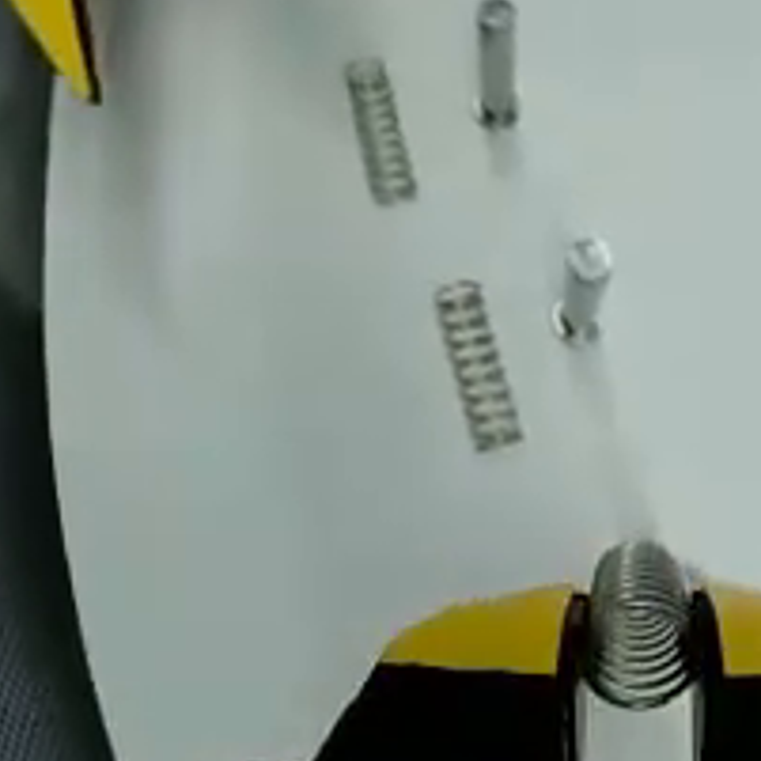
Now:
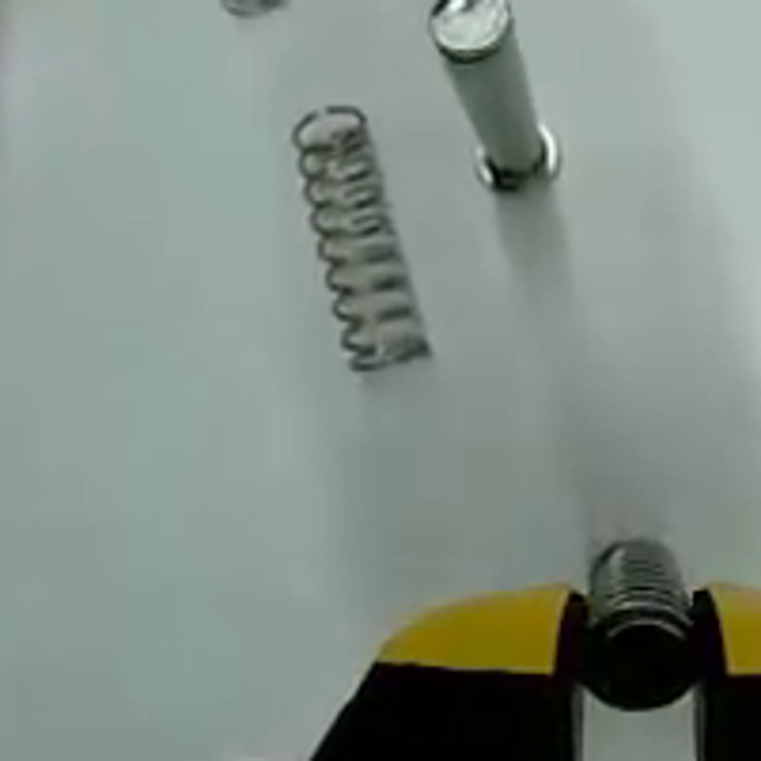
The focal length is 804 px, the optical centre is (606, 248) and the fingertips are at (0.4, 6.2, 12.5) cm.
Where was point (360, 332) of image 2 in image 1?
[484, 424]
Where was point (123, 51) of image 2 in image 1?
[283, 212]
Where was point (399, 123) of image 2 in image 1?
[502, 289]
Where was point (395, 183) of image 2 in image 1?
[500, 329]
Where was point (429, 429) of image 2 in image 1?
[518, 500]
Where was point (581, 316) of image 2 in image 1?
[619, 422]
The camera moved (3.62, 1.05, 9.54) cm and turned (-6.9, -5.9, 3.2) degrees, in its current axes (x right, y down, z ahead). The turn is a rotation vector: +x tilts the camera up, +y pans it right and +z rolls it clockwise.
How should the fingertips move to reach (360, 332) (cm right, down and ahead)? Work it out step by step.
Match in image 1: (484, 424)
Lens distortion: small
Without the rotation = (484, 424) rotated by (6.9, 5.9, -3.2) degrees = (576, 327)
Shift in x = 576 - 360 = 216 px
Pixels from centre = 576 - 606 = -30 px
Depth = (focal length · move right - pixels from centre · move ahead) / shift = (804 · 3.62 - (-30) · 9.54) / 216 = (2910.48 - (-286.2)) / 216 = 3196.68 / 216 = 14.8 cm
Right of the camera ≈ -4.7 cm
Down from the camera ≈ 1.6 cm
Offset = (right, down, depth) - fingertips = (-4.7, 1.6, 14.8) - (0.4, 6.2, 12.5) = (-5.1, -4.6, 2.3) cm
Would closing now pinch that exact spot? no
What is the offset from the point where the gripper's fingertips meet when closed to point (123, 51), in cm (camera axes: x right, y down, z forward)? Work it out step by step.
Match in image 1: (283, 212)
Lens distortion: too large to triangulate
Depth by eye ≈ 17.2 cm
Right of the camera ≈ -12.2 cm
Down from the camera ≈ -5.0 cm
Offset = (right, down, depth) - fingertips = (-12.2, -5.0, 17.2) - (0.4, 6.2, 12.5) = (-12.6, -11.2, 4.7) cm
Would closing now pinch that exact spot? no
